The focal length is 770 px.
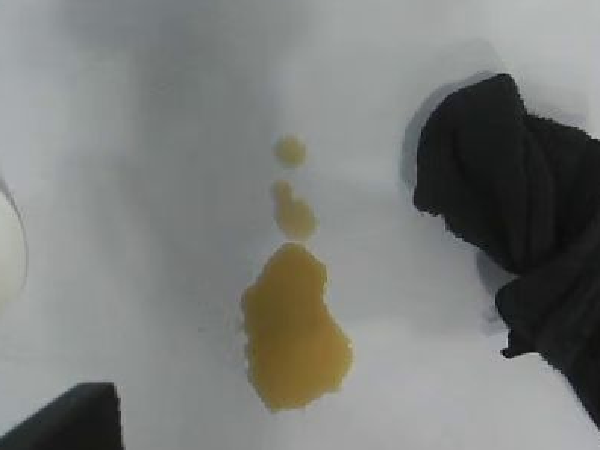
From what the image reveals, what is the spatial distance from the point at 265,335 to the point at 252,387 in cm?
1.9

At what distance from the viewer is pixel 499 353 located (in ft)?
0.818

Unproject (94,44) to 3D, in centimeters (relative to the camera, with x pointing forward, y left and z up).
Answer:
(30.8, 7.8, 6.9)

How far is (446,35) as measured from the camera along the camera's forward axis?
10.11 inches

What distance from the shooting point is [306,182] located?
10.84 inches

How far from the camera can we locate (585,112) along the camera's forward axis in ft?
0.784

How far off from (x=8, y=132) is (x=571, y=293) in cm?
22.7

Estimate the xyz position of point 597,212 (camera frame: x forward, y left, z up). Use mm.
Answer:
(205, -81, 3)

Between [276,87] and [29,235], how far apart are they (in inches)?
4.60

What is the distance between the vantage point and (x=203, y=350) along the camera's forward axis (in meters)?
0.289

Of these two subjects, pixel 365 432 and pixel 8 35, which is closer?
pixel 365 432

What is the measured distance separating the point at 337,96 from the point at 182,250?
3.20 inches

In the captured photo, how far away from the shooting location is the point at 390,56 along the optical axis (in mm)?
264

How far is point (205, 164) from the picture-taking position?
29.1cm

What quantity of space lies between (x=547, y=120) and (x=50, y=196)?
19.3 cm

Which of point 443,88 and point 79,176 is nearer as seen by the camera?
point 443,88

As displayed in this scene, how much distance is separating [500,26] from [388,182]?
0.063 metres

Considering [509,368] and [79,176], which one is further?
[79,176]

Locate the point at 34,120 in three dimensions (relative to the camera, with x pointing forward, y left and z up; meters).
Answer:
(0.318, 0.103, 0.041)

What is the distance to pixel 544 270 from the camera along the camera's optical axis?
0.211 metres

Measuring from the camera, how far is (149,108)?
299 millimetres
